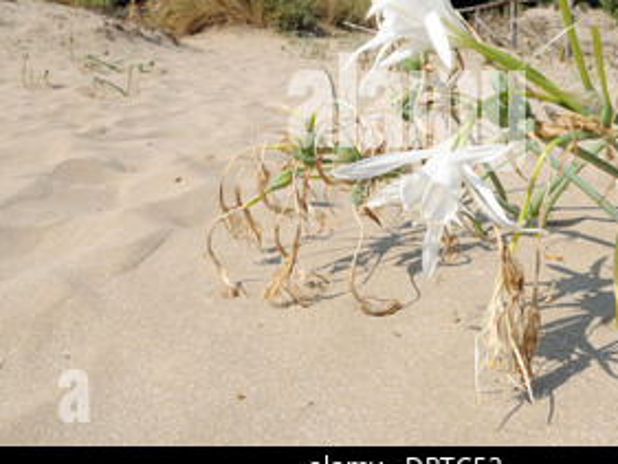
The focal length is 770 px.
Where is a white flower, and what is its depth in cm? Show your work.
Position in the image: (434, 188)
Endpoints: (335, 174), (495, 196)
Span in the image = sqrt((495 - 335)**2 + (196 - 174)**2) = 162 px
Physical span ~ 10.7 cm
Depth = focal length * physical span / span in the image = 770 * 10.7 / 162 = 50.9 cm
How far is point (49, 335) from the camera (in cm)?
71.6
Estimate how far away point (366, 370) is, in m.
0.664
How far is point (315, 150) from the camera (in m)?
0.713
